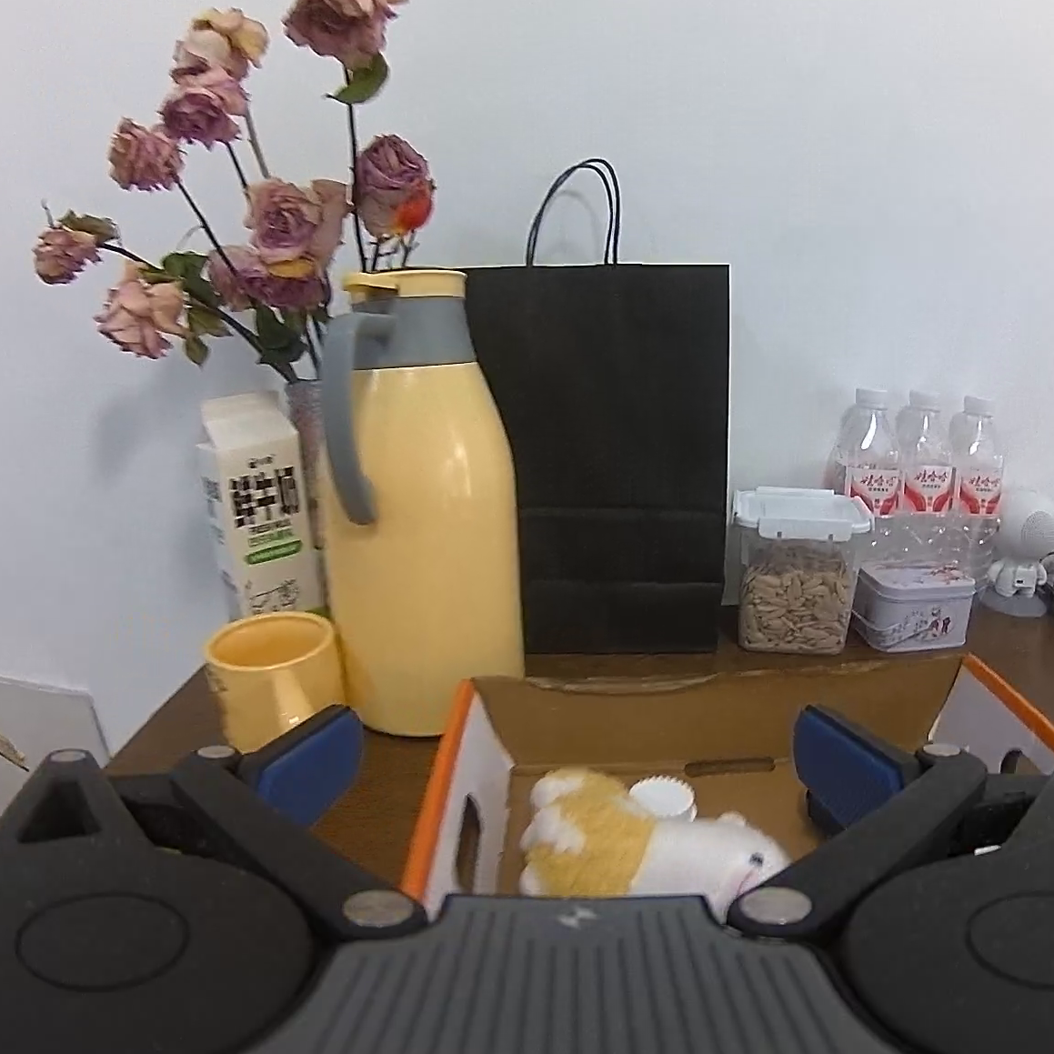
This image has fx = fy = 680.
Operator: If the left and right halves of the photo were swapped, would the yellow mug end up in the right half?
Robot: yes
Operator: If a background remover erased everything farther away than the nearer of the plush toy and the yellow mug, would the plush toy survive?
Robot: yes
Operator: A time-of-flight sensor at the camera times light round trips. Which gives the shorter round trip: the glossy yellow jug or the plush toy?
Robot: the plush toy
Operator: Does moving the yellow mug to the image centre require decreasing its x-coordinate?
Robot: no
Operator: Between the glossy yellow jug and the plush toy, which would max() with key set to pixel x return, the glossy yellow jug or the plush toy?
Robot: the plush toy
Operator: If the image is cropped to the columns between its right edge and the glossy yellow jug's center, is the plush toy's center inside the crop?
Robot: yes
